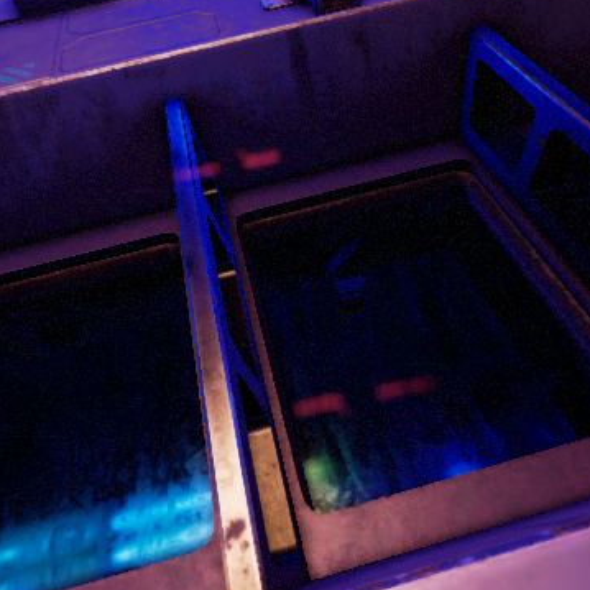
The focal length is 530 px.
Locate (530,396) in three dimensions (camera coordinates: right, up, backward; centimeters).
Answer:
(69, -29, -158)

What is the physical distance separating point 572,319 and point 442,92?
3.23 ft

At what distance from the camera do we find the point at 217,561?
123cm

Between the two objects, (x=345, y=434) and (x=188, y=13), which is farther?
(x=188, y=13)

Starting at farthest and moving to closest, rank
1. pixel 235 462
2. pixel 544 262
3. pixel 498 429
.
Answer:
1. pixel 544 262
2. pixel 498 429
3. pixel 235 462

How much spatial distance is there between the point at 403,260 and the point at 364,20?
0.87m

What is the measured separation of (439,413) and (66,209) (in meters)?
1.51

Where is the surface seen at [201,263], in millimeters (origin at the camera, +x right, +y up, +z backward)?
(-230, 80, -1281)

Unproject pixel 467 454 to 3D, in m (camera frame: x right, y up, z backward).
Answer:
(0.48, -0.44, -1.49)

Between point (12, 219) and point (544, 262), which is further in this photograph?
point (12, 219)

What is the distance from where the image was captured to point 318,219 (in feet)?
6.81

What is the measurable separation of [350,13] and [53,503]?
1.84m

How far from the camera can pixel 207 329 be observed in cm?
115

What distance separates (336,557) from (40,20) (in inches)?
89.2

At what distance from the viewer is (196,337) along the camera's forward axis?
3.74ft

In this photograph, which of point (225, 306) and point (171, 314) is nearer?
point (225, 306)

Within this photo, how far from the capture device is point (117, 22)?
6.54ft

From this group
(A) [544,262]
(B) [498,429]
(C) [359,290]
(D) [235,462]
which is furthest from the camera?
(C) [359,290]

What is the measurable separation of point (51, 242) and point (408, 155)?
4.75 ft

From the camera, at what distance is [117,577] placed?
1.23 meters

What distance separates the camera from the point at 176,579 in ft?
3.98

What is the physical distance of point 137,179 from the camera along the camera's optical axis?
1.97 meters

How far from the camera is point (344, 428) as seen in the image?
5.20ft
